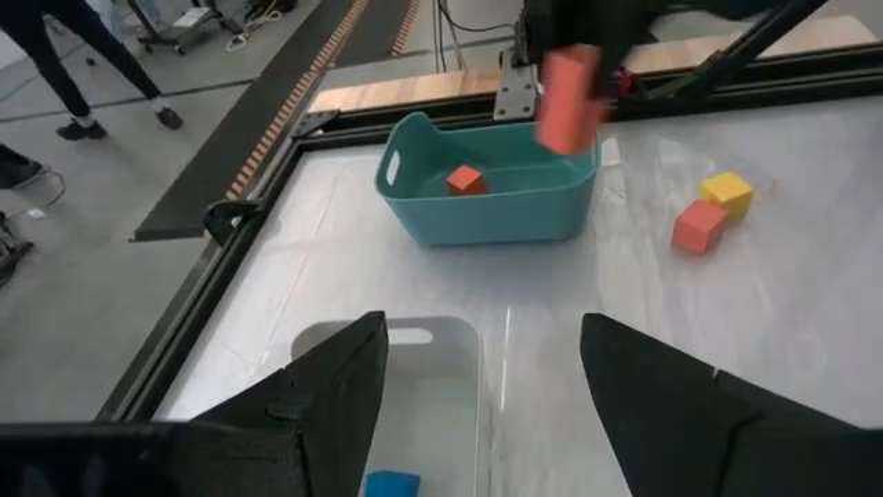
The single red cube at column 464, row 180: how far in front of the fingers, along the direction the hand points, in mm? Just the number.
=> 361
